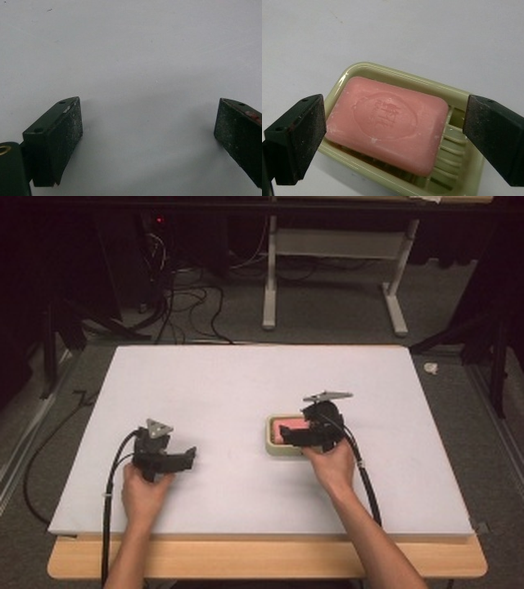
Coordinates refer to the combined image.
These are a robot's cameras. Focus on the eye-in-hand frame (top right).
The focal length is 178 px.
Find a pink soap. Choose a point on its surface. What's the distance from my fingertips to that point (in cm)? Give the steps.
Where the fingertips would meet: at (393, 111), depth ≈ 11.2 cm
Pink soap: at (386, 123), depth ≈ 11.5 cm
Forward = object depth - fingertip depth = 11.5 - 11.2 = 0.3 cm
Right of the fingertips ≈ -0.4 cm
Down from the fingertips ≈ 0.8 cm
Straight-line distance = sqrt(forward^2 + right^2 + down^2) = sqrt(0.3^2 + (-0.4)^2 + 0.8^2) = 0.9 cm
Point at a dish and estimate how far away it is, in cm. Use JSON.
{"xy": [459, 162], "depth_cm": 11.9}
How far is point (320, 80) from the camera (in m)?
0.195
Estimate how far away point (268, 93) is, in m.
0.196
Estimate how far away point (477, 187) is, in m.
0.104
